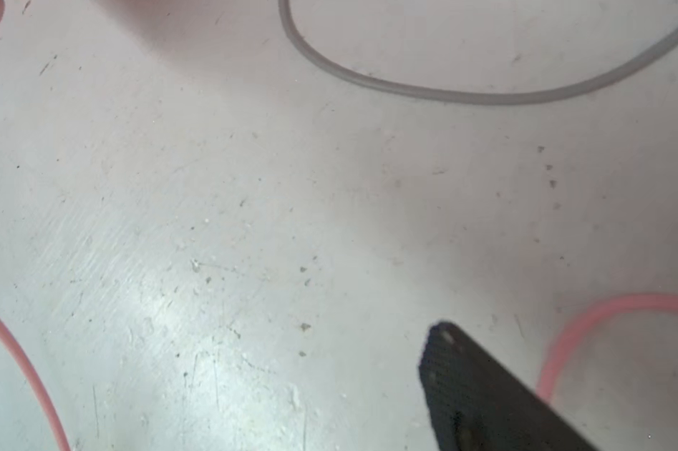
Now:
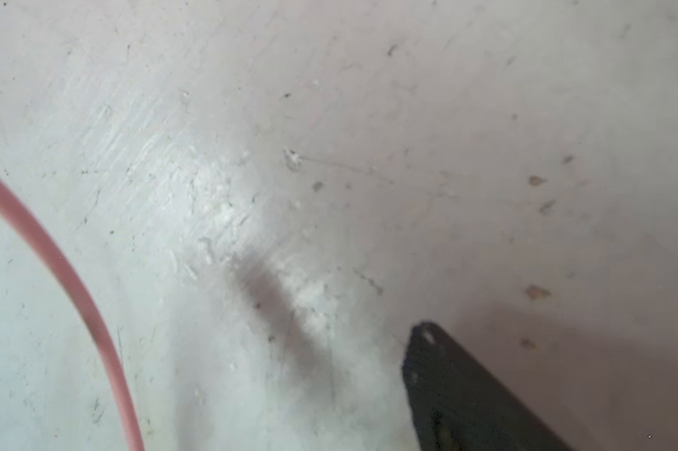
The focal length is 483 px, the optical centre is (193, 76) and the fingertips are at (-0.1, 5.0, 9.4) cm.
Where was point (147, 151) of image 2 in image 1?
[114, 264]
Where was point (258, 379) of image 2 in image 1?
[178, 402]
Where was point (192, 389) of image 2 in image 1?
[139, 417]
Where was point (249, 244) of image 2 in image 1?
[173, 318]
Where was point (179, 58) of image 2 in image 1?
[133, 205]
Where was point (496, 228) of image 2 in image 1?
[287, 295]
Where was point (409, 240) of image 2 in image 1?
[252, 306]
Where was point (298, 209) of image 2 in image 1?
[199, 294]
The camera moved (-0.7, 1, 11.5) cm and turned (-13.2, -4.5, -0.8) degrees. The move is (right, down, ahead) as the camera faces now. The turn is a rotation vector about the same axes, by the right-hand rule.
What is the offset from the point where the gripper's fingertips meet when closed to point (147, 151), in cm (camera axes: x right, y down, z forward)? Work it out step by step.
In image 1: (114, 264)
Lens distortion: small
Without the rotation = (114, 264) rotated by (13.2, 4.5, 0.8) degrees = (154, 143)
Parallax in y = 143 - 151 = -8 px, too small to triangulate
Depth by eye ≈ 15.4 cm
Right of the camera ≈ -1.4 cm
Down from the camera ≈ 2.2 cm
From the fingertips = (right, down, depth) - fingertips = (-1.4, 2.2, 15.4) - (-0.1, 5.0, 9.4) = (-1.3, -2.8, 6.0) cm
Between the fingers? no
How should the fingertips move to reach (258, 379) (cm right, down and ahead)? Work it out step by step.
In image 1: (178, 402)
Lens distortion: small, but non-square pixels can throw off triangulation
Depth by eye ≈ 12.5 cm
Right of the camera ≈ 1.7 cm
Down from the camera ≈ 7.4 cm
From the fingertips = (right, down, depth) - fingertips = (1.7, 7.4, 12.5) - (-0.1, 5.0, 9.4) = (1.8, 2.4, 3.1) cm
Between the fingers? no
